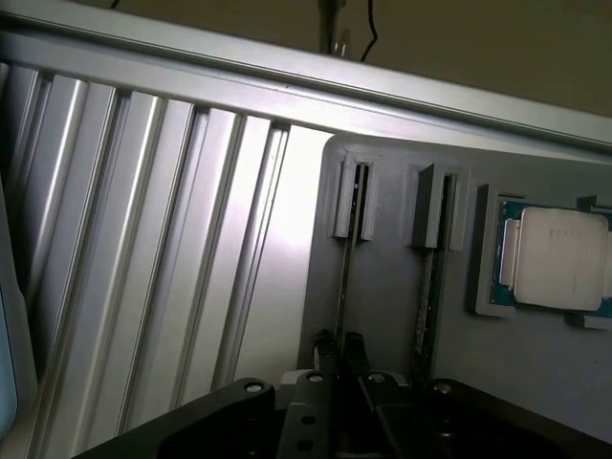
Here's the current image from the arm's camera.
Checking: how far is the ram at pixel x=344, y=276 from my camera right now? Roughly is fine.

Approx. 17 cm.

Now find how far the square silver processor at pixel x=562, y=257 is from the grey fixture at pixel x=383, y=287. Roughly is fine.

Approx. 8 cm.

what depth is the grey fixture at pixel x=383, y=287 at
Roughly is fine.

Approx. 17 cm.

